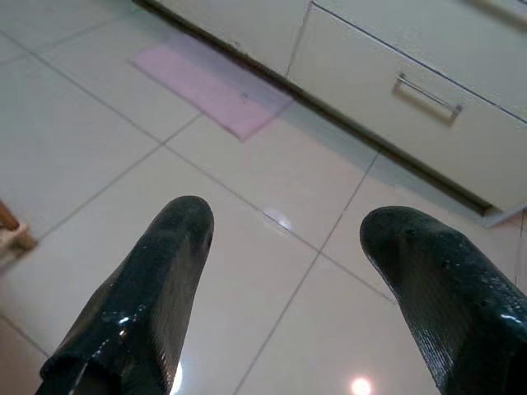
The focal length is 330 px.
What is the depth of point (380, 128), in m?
0.96
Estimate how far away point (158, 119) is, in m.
0.89
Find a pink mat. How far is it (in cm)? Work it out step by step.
Position in the image: (209, 87)
Edges: (153, 47), (269, 121)
Size in the image = √((269 − 153)² + (121 − 47)²) = 138 px
Real size ≈ 42.4 cm
Distance from the camera = focal length × real size ÷ size in the image = 330 × 42.4 ÷ 138 = 101.4 cm
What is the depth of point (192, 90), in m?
0.96
